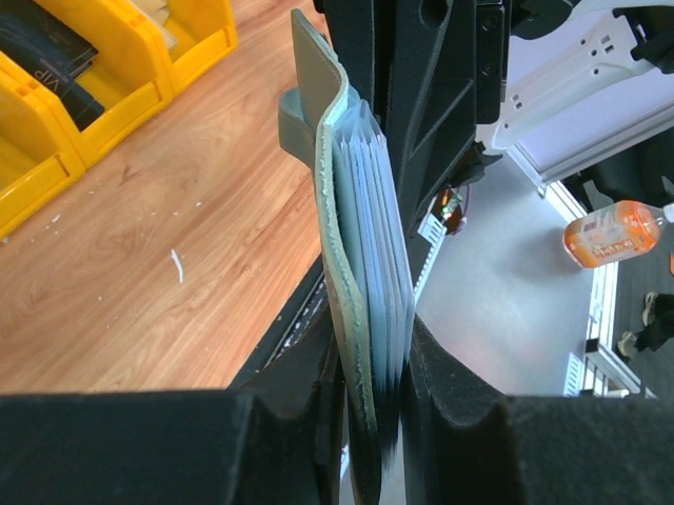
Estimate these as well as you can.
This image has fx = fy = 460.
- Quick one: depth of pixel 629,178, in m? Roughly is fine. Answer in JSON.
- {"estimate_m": 2.22}
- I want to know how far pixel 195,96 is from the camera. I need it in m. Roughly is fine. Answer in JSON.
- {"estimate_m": 0.53}
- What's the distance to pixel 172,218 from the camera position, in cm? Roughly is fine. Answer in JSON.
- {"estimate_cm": 47}
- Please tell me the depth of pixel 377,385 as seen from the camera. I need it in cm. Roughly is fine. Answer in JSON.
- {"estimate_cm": 10}
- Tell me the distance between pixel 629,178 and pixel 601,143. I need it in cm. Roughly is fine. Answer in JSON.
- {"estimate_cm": 176}
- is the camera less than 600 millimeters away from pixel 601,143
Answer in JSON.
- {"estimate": false}
